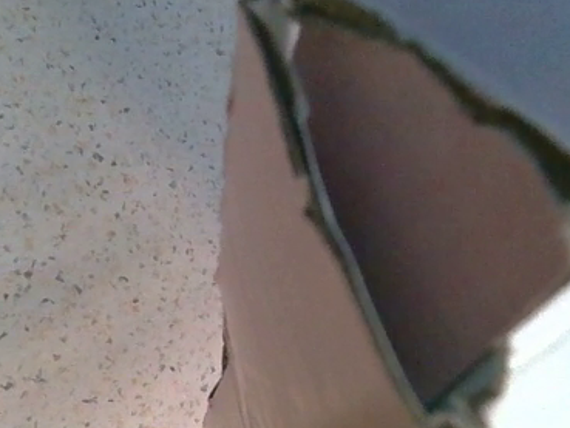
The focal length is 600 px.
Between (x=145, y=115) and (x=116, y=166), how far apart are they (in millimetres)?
31

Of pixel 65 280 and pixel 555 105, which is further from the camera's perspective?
pixel 65 280

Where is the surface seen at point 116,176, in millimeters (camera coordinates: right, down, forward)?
(-72, -15, 256)

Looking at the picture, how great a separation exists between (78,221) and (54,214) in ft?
0.033

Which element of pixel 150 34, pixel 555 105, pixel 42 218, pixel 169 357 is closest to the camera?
pixel 555 105

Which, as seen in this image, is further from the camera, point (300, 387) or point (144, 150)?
point (144, 150)

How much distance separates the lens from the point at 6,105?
0.224 metres

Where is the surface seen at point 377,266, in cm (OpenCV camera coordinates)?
(0.8, 0.5, 5.3)

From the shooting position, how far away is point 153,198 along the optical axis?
27.0cm

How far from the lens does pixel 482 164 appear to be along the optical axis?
4.7cm

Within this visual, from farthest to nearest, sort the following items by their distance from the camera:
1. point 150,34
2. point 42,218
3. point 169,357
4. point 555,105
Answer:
point 150,34 → point 169,357 → point 42,218 → point 555,105

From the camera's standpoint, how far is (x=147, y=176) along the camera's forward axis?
26.9 cm

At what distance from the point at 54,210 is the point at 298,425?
0.193 m

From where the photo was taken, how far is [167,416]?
253 millimetres

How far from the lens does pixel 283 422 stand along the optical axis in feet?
0.221

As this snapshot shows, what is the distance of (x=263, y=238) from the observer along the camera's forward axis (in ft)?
0.215

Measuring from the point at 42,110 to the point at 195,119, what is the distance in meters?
0.081

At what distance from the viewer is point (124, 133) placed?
26.3cm

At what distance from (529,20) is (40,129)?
8.45 inches

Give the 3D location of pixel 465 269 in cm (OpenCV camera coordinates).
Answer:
(1.4, 0.4, 4.7)

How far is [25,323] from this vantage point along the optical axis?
0.213 meters

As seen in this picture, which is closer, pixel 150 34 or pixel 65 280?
pixel 65 280
